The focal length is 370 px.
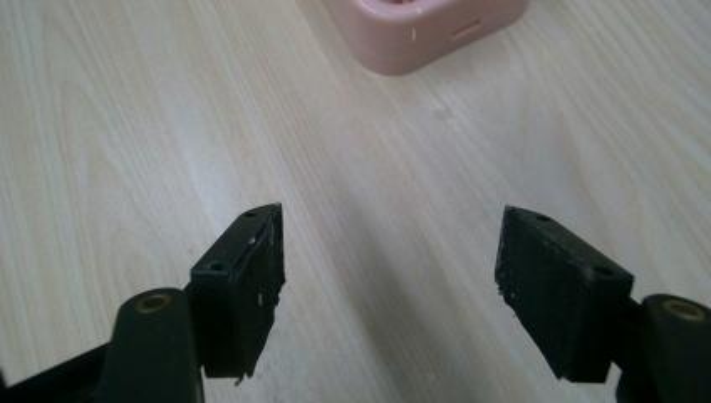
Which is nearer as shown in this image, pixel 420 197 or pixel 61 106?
pixel 420 197

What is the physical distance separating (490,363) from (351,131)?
0.106 metres

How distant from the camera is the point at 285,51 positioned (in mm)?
165

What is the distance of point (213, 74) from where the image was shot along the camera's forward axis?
0.543ft

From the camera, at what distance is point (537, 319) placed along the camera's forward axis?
0.080 metres

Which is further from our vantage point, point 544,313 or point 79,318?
point 79,318

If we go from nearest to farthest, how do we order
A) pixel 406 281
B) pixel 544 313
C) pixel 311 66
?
pixel 544 313 → pixel 406 281 → pixel 311 66

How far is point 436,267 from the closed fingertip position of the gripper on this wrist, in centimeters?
4.1

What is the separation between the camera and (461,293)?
0.457 ft

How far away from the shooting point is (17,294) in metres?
0.151

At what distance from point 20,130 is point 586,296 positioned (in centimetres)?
22.6

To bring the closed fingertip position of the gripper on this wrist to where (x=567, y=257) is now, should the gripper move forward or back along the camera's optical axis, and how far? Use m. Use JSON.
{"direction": "back", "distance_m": 0.041}

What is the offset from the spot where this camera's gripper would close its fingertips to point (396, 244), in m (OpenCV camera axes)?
(0.008, 0.008, 0.032)

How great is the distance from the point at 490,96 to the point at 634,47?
65 mm

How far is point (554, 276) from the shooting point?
7.4cm

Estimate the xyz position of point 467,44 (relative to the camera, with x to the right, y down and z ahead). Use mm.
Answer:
(50, -70, 160)

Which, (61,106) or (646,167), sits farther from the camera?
(61,106)

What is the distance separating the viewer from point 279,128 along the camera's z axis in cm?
15.8

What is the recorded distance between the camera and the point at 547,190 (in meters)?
0.145

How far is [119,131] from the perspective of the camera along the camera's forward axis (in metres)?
0.163

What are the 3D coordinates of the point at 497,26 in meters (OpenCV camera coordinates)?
(0.062, -0.077, 0.158)

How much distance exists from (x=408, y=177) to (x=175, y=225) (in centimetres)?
10.0

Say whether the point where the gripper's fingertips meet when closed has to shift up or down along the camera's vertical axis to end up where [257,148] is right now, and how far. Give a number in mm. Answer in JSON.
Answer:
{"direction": "up", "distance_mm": 31}

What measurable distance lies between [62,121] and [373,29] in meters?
0.147

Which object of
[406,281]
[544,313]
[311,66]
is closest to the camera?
[544,313]

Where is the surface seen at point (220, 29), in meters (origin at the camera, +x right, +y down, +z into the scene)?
(-0.063, -0.081, 0.170)

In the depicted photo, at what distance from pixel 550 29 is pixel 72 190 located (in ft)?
0.727
